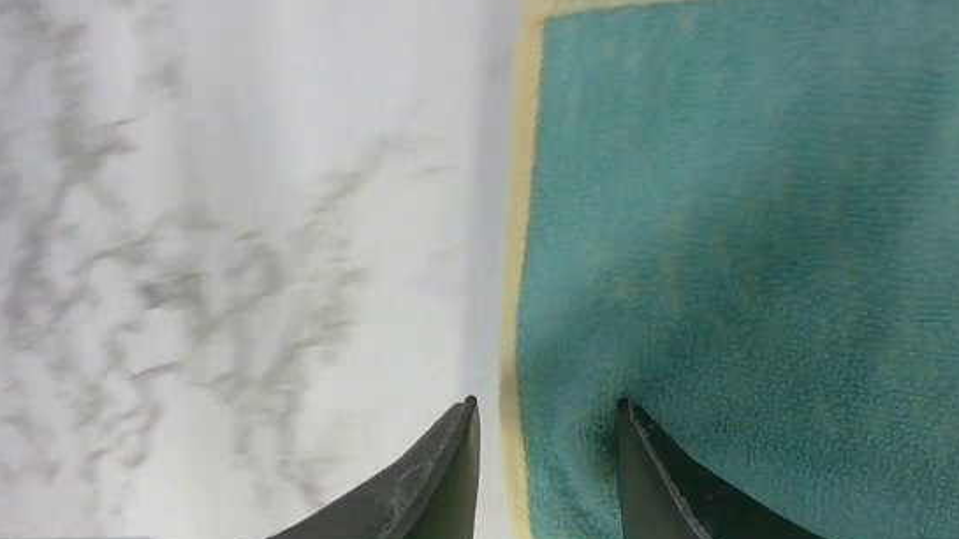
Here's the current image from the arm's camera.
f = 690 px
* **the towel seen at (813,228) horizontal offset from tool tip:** right 50 mm
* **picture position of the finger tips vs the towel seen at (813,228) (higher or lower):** lower
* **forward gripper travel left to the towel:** 14 mm
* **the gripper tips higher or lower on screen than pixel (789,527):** higher
